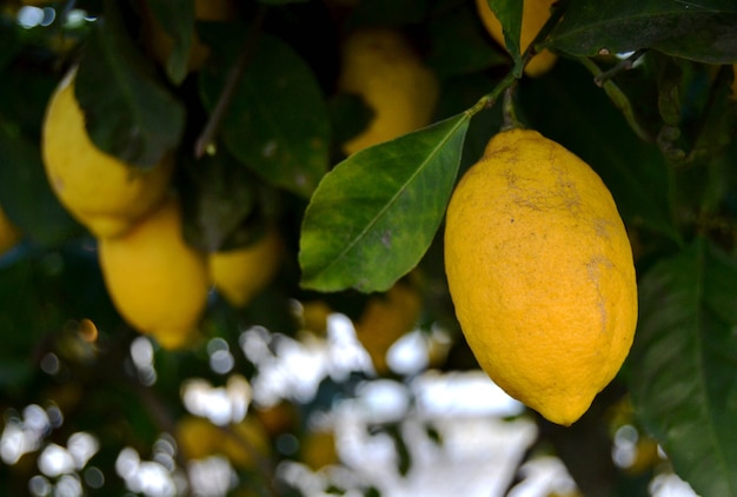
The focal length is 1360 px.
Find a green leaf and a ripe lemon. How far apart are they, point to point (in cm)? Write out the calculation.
Green leaf: pixel (379, 210), depth ≈ 45.1 cm
Ripe lemon: pixel (542, 273), depth ≈ 41.6 cm
Offset across the image ≈ 5.4 cm
Depth offset = 45.1 − 41.6 = 3.5 cm
Straight-line distance = √(offset across the image² + depth offset²) = √(5.4² + 3.5²) = 6.4 cm
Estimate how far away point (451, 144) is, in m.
0.447
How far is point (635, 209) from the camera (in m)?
0.538
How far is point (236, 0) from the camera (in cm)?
58.9
